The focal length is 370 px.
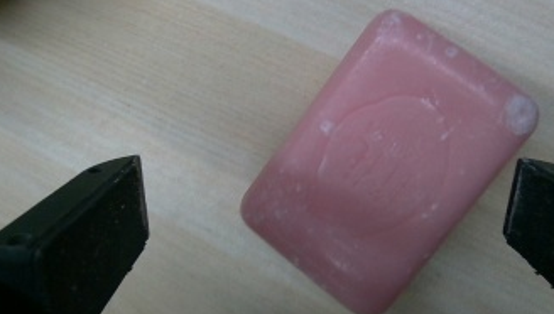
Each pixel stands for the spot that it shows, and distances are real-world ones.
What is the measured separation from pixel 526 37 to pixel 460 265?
7.9 cm

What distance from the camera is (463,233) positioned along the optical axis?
0.12m

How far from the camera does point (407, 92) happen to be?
9.5 cm

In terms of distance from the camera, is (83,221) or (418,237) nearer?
(83,221)

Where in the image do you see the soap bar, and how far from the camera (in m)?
(391,164), 0.097 m

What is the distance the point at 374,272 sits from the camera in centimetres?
9.9

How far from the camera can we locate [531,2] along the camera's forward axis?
0.374 feet

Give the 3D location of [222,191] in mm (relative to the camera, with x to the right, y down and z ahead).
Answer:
(-21, 13, 141)

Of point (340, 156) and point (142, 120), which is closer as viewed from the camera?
point (340, 156)

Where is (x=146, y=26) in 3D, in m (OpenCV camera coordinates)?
(-0.051, -0.051, 0.144)

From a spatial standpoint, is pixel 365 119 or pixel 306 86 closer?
pixel 365 119

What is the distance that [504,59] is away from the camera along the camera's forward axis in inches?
4.60

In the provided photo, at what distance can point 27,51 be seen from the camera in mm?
156

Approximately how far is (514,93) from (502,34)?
3.9 cm

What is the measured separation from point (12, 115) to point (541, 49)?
20.5cm

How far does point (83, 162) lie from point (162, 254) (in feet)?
0.16

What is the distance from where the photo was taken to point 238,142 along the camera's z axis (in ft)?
0.45

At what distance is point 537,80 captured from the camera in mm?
115
